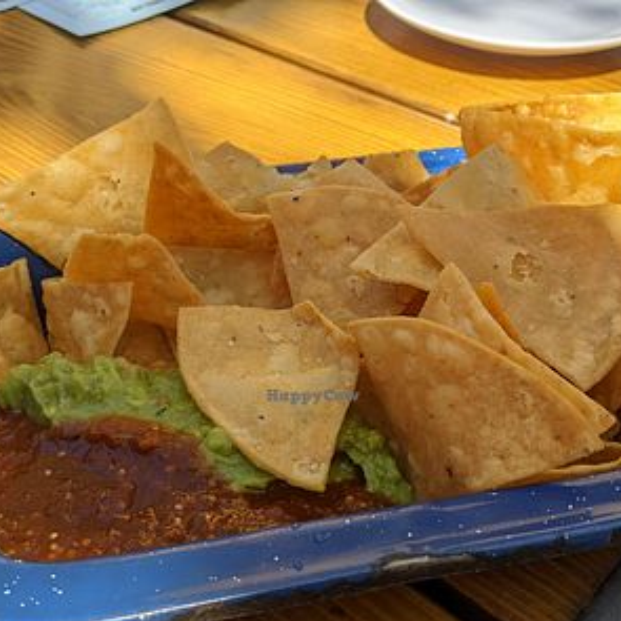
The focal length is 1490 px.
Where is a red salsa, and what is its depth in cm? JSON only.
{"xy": [123, 491], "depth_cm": 35.3}
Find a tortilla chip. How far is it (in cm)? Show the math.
Location: (466, 409)
Opposite edges: (350, 327), (563, 464)
Size in the image = sqrt((563 - 350)^2 + (464 - 327)^2) = 253 px
Physical size: about 5.9 cm
Distance = focal length * physical size / size in the image = 1490 * 5.9 / 253 = 34.7 cm
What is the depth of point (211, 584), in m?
0.31
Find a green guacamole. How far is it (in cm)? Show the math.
Location: (179, 413)
Opposite edges: (11, 375), (411, 489)
Size in the image = sqrt((411 - 11)^2 + (489 - 375)^2) = 416 px
Physical size: about 10.4 cm
Distance = focal length * physical size / size in the image = 1490 * 10.4 / 416 = 37.2 cm
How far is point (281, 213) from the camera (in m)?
0.40
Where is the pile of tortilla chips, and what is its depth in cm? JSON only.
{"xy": [401, 293], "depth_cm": 39.5}
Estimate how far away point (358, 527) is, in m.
0.33
